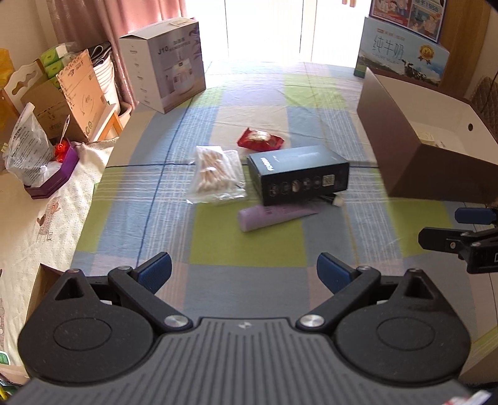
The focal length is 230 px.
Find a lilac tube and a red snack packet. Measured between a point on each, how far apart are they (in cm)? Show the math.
Lilac tube: pixel (274, 216), depth ≈ 30.0 cm
Red snack packet: pixel (260, 138), depth ≈ 37.6 cm
Difference across the image ≈ 12.3 cm
Depth difference = 37.6 - 30.0 = 7.6 cm
Total distance = √(difference across the image² + depth difference²) = √(12.3² + 7.6²) = 14.5 cm
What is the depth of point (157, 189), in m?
0.359
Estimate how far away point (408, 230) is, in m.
0.297
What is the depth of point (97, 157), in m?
0.803
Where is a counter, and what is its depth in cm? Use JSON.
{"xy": [249, 243], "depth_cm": 30.0}
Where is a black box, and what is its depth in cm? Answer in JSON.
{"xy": [299, 173], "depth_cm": 28.6}
